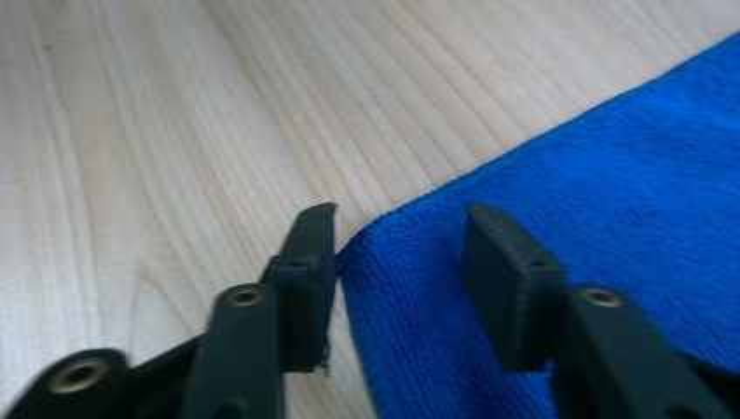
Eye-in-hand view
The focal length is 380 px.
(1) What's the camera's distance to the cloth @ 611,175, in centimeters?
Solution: I'd say 10.8 cm.
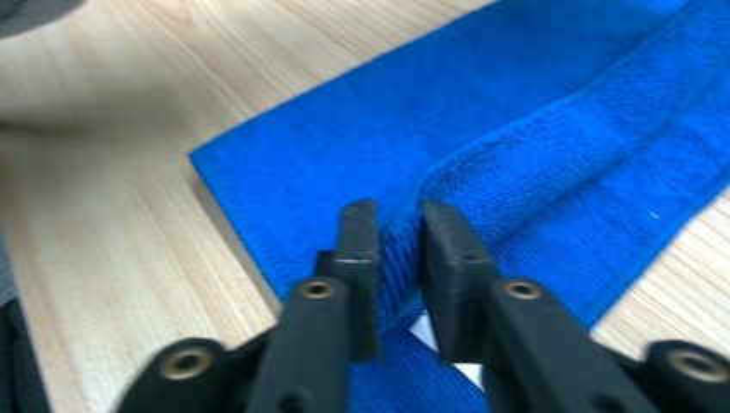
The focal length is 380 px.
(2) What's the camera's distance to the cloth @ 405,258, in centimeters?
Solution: I'd say 8.9 cm.
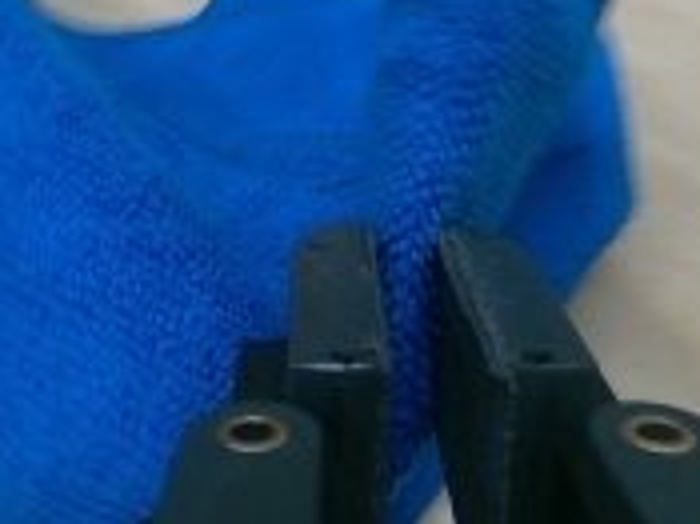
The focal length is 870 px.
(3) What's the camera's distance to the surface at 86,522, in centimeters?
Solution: I'd say 11.2 cm.
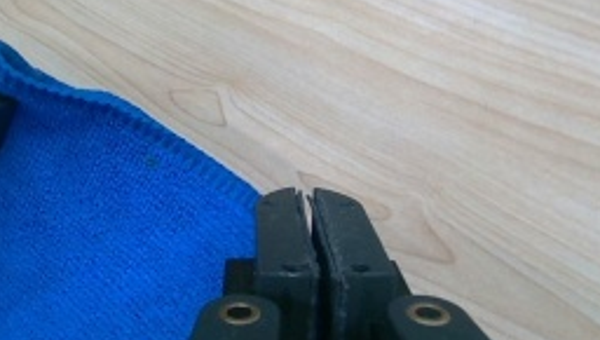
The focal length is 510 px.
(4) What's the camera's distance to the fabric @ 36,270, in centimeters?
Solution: I'd say 13.0 cm.
